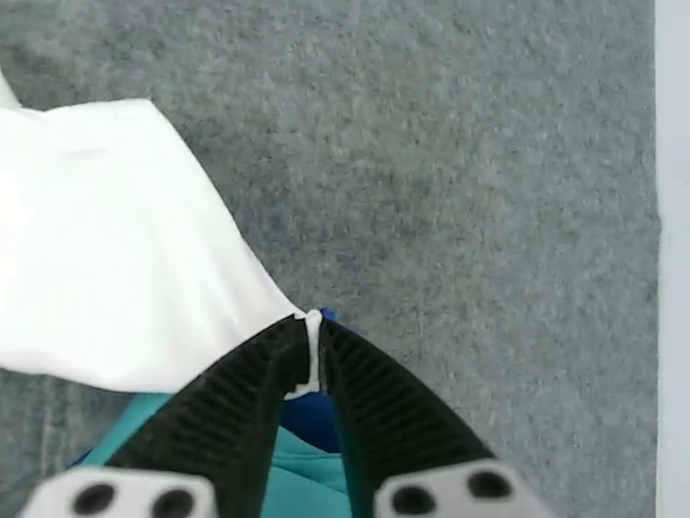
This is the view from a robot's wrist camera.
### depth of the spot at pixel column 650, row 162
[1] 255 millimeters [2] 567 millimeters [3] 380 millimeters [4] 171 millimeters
3

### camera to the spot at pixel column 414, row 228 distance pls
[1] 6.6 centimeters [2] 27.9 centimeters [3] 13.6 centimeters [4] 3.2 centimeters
2

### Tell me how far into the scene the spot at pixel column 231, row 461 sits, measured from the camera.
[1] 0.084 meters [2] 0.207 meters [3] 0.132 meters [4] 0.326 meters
1

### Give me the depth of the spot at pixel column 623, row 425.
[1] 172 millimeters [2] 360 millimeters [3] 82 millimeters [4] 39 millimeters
2

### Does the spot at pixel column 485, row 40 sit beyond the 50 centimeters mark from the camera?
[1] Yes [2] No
2

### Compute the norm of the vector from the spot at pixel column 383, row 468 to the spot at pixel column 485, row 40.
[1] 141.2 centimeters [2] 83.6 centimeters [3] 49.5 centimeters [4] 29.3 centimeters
4

